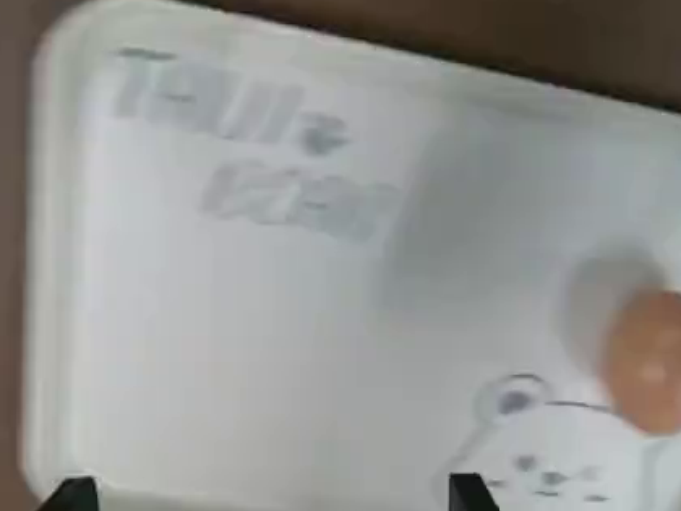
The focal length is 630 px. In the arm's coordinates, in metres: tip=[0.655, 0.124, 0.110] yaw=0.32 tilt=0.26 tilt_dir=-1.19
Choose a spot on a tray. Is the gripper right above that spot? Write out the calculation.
Tray: at (331, 265)
Spot straight below the gripper: (288, 304)
Offset right in the image: about 0.017 m
Offset up in the image: about 0.016 m
Image right, in the arm's axes = (cos(yaw), sin(yaw)) = (cos(0.32), sin(0.32)) = (0.949, 0.315)
Image up, in the arm's axes = (-sin(yaw), cos(yaw)) = (-0.315, 0.949)
Move = offset right * image right + offset up * image up = 0.017 * (0.949, 0.315) + 0.016 * (-0.315, 0.949) = (0.011, 0.021) m
Target = tip + move = (0.655, 0.124) + (0.011, 0.021) = (0.666, 0.145) m
Length of the move = sqrt(0.011^2 + 0.021^2) = 0.024 m
Lined up (within 0.02 m)? 0.024 >= 0.02, so no
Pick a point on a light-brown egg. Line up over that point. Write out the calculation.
Light-brown egg: at (662, 351)
Spot straight below the gripper: (288, 304)
Offset right in the image: about 0.145 m
Offset up in the image: about -0.014 m
Image right, in the arm's axes = (cos(yaw), sin(yaw)) = (cos(0.32), sin(0.32)) = (0.949, 0.315)
Image up, in the arm's axes = (-sin(yaw), cos(yaw)) = (-0.315, 0.949)
Move = offset right * image right + offset up * image up = 0.145 * (0.949, 0.315) + (-0.014) * (-0.315, 0.949) = (0.142, 0.032) m
Target = tip + move = (0.655, 0.124) + (0.142, 0.032) = (0.797, 0.156) m
Length of the move = sqrt(0.142^2 + 0.032^2) = 0.146 m
Lined up already (within 0.02 m)? 0.146 >= 0.02, so no
